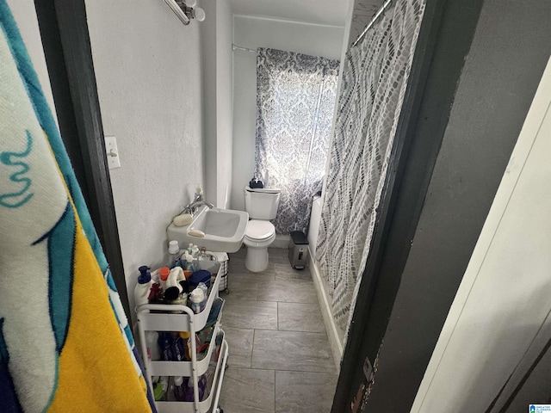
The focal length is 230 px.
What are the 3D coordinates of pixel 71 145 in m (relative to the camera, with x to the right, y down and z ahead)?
(-0.47, -0.14, 0.54)

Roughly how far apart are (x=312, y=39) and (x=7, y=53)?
2582mm

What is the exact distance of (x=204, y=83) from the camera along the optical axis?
161 cm

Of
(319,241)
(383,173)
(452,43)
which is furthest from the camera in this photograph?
(319,241)

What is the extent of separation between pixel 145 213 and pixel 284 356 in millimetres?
1244

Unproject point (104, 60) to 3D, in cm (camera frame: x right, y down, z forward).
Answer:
(-52, -45, 71)

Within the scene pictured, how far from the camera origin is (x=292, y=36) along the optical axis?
87.5 inches

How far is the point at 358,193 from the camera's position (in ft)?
4.24

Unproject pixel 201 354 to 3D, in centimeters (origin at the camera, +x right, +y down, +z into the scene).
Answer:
(-33, 66, 103)

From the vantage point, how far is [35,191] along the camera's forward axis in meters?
0.23

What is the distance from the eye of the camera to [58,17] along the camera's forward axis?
0.45m

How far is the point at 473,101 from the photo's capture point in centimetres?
34

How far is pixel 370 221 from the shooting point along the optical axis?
3.75 feet

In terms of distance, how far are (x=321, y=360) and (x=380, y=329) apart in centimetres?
125

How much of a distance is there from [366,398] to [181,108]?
1.45 meters

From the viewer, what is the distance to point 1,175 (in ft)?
0.69

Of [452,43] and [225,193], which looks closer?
[452,43]

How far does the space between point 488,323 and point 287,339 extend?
134 centimetres

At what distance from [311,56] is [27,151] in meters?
2.51

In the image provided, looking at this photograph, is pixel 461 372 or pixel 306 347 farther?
pixel 306 347

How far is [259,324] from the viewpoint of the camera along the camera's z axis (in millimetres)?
1729

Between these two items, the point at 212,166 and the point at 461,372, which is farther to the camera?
the point at 212,166

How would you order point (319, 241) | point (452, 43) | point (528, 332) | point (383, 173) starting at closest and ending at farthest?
point (452, 43), point (528, 332), point (383, 173), point (319, 241)
